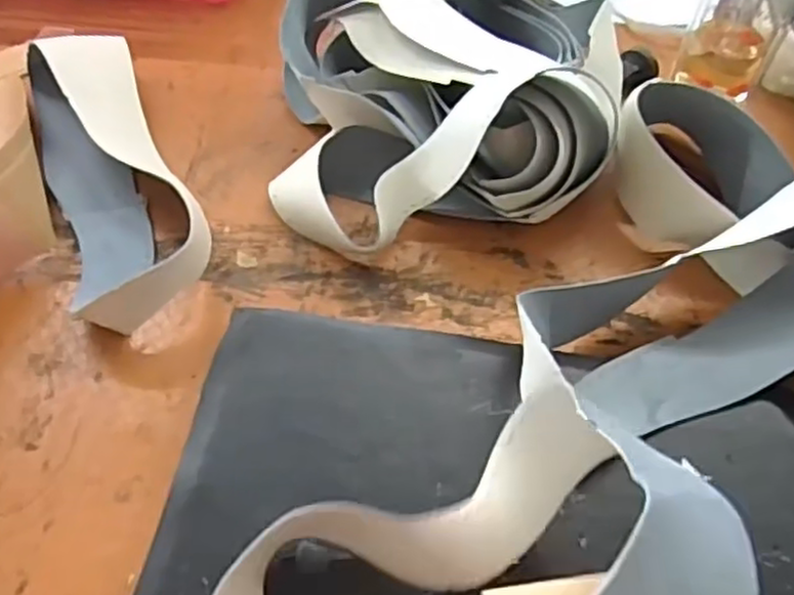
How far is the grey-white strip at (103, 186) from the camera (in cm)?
52.5
